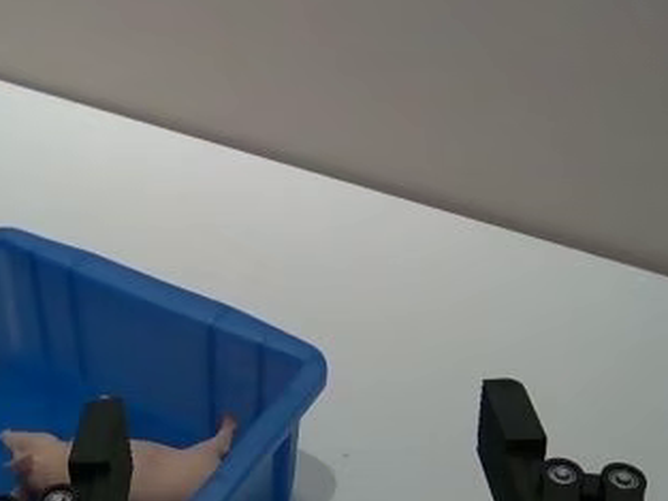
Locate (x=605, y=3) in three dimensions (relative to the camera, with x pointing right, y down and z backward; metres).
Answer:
(0.145, -0.133, -0.451)

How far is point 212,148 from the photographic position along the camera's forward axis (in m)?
0.601

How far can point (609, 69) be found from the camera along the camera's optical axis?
468 mm

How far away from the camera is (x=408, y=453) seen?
38.4cm

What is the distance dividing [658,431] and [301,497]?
0.172 m

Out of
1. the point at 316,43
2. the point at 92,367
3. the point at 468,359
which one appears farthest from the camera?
the point at 316,43

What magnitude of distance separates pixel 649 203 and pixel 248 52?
272 mm

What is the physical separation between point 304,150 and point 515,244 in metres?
0.160

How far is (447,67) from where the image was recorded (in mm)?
508

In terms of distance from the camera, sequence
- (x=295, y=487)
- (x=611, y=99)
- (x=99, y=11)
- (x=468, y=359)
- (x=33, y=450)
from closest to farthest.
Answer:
(x=33, y=450)
(x=295, y=487)
(x=468, y=359)
(x=611, y=99)
(x=99, y=11)

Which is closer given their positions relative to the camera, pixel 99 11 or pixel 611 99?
pixel 611 99

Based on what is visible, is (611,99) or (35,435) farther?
(611,99)

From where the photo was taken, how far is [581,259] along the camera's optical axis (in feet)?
1.698

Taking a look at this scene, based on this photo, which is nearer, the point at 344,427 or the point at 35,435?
the point at 35,435

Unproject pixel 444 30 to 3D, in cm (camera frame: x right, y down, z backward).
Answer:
(6.6, -13.1, -49.7)

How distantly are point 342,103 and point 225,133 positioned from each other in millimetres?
103

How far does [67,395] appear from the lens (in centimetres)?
39.0

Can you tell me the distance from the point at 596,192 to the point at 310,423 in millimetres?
233

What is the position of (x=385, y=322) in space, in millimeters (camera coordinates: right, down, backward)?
(27, 38, -457)

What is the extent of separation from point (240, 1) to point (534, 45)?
7.67 inches

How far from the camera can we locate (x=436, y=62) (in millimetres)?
510

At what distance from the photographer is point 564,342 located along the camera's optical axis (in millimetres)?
454

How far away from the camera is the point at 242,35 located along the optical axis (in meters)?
0.560
